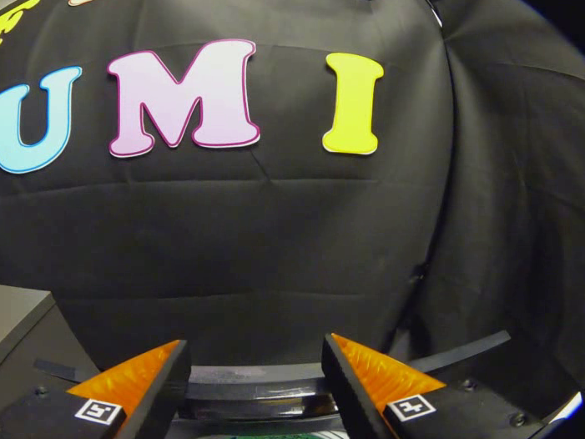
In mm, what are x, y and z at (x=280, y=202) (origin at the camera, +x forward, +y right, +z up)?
(656, -27, 47)

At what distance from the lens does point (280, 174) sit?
63.3cm

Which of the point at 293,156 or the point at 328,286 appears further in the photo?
the point at 328,286

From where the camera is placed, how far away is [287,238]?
689 millimetres

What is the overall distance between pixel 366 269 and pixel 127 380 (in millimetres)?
758

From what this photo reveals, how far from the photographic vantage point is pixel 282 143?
2.004ft

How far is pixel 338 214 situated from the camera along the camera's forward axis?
69.9 cm

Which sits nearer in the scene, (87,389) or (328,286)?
(87,389)

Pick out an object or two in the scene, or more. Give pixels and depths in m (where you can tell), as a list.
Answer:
- dark glossy panel (252, 408)
- black cloth wall (252, 244): 0.673 m

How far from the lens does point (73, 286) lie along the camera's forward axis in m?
0.579

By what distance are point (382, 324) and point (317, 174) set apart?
25.49 inches

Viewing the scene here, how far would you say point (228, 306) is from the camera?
712mm

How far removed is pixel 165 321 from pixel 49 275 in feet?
1.314

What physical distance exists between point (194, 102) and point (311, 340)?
0.861 meters

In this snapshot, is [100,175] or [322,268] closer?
[100,175]

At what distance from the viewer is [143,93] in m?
0.496

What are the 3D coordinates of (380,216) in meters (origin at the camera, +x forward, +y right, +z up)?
(0.730, 0.245, 0.012)

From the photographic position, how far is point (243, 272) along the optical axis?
691 millimetres
